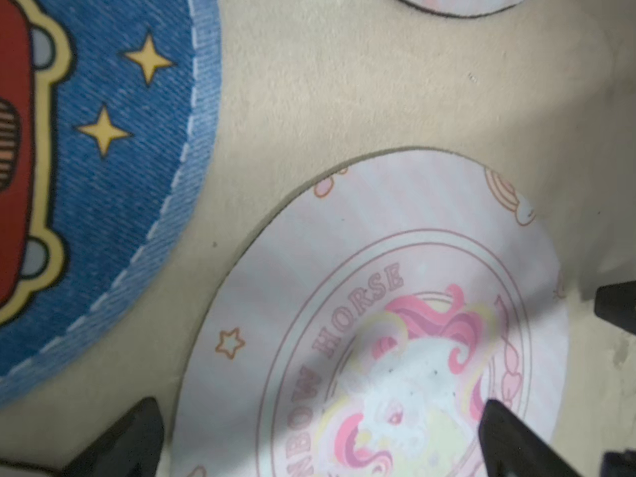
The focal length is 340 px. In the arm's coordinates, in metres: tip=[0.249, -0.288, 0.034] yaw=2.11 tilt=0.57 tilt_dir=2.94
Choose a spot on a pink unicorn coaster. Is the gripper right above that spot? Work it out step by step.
Pink unicorn coaster: pixel (383, 351)
Where the gripper would land: (306, 385)
Offset right in the picture: about 0.030 m
Offset up in the picture: about 0.007 m
Picture right, in the arm's axes = (cos(yaw), sin(yaw)) = (cos(2.11), sin(2.11)) = (-0.513, 0.858)
Picture up, in the arm's axes = (-sin(yaw), cos(yaw)) = (-0.858, -0.513)
Move = offset right * picture right + offset up * picture up = 0.030 * (-0.513, 0.858) + 0.007 * (-0.858, -0.513) = (-0.021, 0.022) m
New position = tip + move = (0.249, -0.288) + (-0.021, 0.022) = (0.228, -0.266) m
Length of the move = sqrt((-0.021)^2 + 0.022^2) = 0.030 m
Lined up (within 0.02 m)? 0.030 >= 0.02, so no
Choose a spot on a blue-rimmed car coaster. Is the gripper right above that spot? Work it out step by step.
Blue-rimmed car coaster: pixel (18, 141)
Where the gripper would land: (306, 385)
Offset right in the picture: about -0.071 m
Offset up in the picture: about 0.070 m
Picture right, in the arm's axes = (cos(yaw), sin(yaw)) = (cos(2.11), sin(2.11)) = (-0.513, 0.858)
Picture up, in the arm's axes = (-sin(yaw), cos(yaw)) = (-0.858, -0.513)
Move = offset right * picture right + offset up * picture up = -0.071 * (-0.513, 0.858) + 0.070 * (-0.858, -0.513) = (-0.024, -0.097) m
New position = tip + move = (0.249, -0.288) + (-0.024, -0.097) = (0.225, -0.385) m
Length of the move = sqrt((-0.024)^2 + (-0.097)^2) = 0.100 m
Lined up (within 0.02 m)? 0.100 >= 0.02, so no
